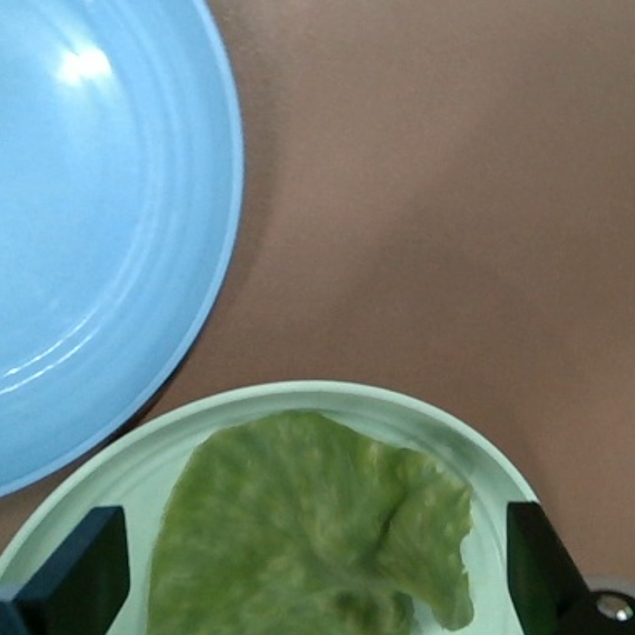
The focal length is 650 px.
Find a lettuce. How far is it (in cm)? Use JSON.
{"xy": [307, 530], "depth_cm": 20.4}
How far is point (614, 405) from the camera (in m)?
0.255
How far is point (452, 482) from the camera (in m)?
0.209
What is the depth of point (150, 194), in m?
0.193
